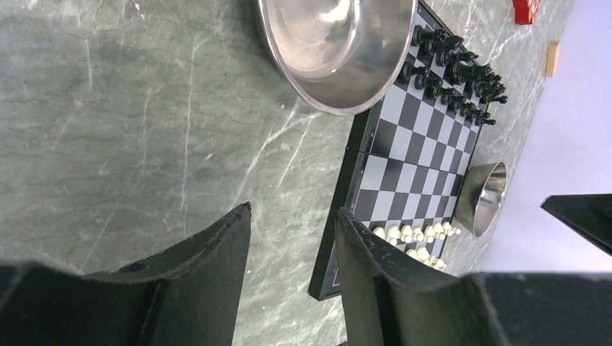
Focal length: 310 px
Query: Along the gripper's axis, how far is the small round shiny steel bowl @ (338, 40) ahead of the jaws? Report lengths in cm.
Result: 14.4 centimetres
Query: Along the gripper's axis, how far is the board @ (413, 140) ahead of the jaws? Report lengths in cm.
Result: 15.1 centimetres
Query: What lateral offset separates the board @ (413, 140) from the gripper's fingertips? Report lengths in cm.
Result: 11.6 centimetres right
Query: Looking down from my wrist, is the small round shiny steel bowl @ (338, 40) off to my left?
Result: no
